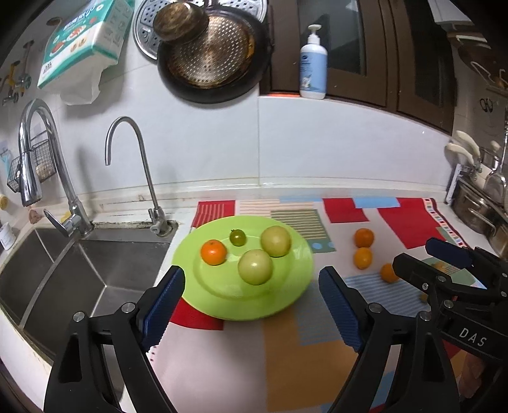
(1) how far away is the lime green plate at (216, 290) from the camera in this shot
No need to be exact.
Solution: Approximately 254mm
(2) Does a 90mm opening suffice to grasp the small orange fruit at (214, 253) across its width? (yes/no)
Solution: Yes
